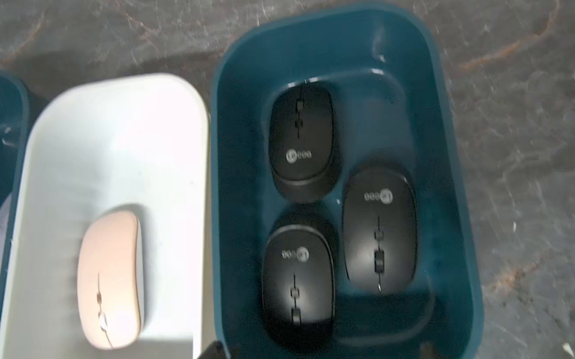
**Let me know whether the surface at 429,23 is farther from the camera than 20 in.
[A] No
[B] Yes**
[A]

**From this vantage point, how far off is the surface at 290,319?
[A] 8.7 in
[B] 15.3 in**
[A]

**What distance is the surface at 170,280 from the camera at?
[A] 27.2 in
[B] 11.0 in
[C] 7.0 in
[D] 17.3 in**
[B]

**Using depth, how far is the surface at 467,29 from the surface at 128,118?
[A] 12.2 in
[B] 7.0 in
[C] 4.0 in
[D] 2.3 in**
[A]

